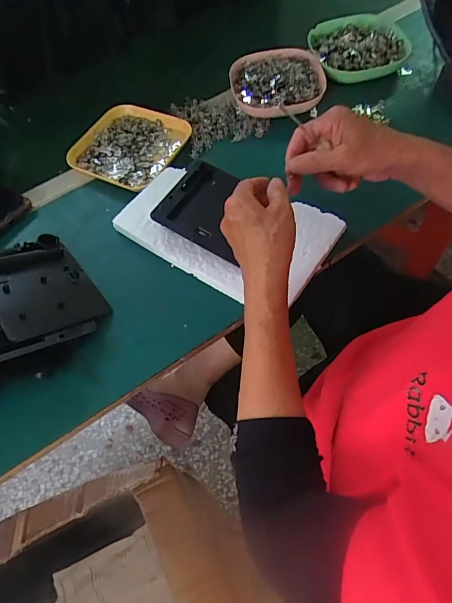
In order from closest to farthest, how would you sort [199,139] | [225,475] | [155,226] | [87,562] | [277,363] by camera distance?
[277,363], [155,226], [199,139], [87,562], [225,475]

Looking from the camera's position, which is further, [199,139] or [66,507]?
[199,139]

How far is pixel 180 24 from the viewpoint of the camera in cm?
77.6

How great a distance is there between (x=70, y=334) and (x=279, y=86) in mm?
447

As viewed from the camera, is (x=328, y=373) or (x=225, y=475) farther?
(x=225, y=475)

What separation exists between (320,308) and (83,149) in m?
0.414

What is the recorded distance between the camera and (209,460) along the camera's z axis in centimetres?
105.8

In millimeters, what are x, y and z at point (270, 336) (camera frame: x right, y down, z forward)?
(36, 28, 336)

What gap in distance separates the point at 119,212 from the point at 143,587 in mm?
591

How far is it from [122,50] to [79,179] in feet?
1.110

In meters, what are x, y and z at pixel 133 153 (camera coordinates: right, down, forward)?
(-0.131, -0.209, 0.585)

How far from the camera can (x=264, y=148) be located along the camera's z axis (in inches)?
22.75

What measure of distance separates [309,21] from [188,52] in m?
0.389

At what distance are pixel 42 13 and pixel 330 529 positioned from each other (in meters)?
0.774

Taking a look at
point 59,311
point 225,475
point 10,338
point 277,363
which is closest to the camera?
point 277,363

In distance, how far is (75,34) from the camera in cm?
68.8

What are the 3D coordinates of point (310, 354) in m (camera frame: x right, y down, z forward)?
(0.240, 0.152, 1.177)

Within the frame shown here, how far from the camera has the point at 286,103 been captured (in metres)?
0.585

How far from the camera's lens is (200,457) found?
3.484 feet

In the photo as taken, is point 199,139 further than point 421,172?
Yes

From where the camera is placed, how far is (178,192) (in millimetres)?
510

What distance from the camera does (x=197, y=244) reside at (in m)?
0.485

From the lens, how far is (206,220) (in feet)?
1.619
